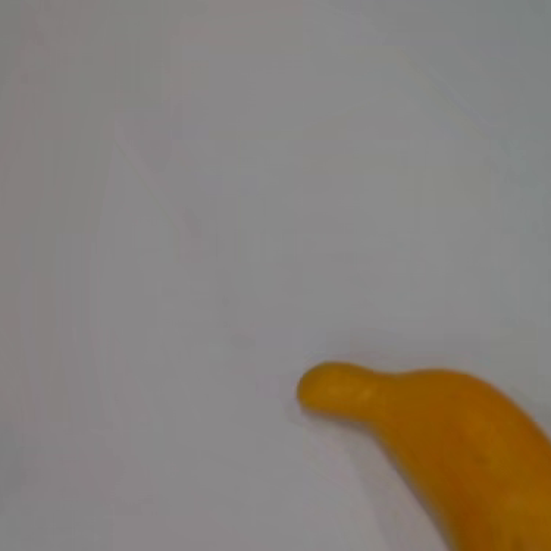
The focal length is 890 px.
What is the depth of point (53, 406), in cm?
28.5
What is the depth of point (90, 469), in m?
0.270
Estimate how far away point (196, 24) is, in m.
0.386
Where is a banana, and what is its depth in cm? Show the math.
Location: (506, 500)
Opposite edges: (425, 500), (517, 407)
Apparent span = √((517 - 425)² + (500 - 407)²) = 131 px
True span ≈ 3.5 cm
Distance = focal length × true span / apparent span = 890 × 3.5 / 131 = 23.8 cm
